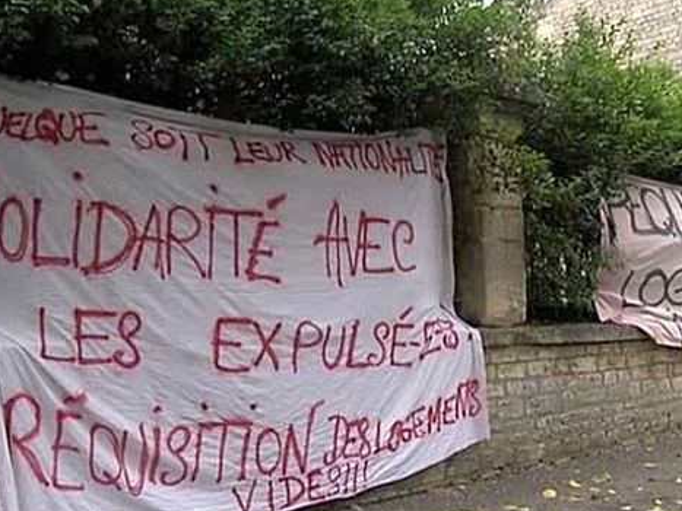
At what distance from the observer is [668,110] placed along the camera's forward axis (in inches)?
330

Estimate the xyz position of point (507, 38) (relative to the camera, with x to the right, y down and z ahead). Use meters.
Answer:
(1.03, -1.35, 6.32)

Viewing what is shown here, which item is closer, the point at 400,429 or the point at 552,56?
the point at 400,429

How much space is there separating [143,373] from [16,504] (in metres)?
0.86

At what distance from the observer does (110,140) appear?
16.6 ft

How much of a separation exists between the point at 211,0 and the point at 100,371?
1.90 metres

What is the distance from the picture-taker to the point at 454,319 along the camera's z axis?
6679 mm

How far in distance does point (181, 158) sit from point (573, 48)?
12.3ft

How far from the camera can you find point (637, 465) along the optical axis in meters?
7.43

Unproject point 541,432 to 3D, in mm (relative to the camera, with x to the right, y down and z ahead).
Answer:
(1429, 1268, 7259)

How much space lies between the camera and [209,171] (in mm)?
5411

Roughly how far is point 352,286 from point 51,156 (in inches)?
76.5

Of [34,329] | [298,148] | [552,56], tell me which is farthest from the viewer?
[552,56]

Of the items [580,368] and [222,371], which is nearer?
[222,371]

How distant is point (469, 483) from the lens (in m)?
6.60

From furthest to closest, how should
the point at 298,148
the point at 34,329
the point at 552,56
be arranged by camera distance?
the point at 552,56
the point at 298,148
the point at 34,329

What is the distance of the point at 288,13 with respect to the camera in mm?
5241

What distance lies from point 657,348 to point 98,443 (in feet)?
17.0

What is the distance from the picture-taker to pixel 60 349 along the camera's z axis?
4740 mm

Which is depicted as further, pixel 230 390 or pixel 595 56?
pixel 595 56

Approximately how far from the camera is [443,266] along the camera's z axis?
674cm

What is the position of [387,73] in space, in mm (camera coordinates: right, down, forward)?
(262, -1019, 5707)

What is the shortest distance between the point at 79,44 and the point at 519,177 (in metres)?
3.52
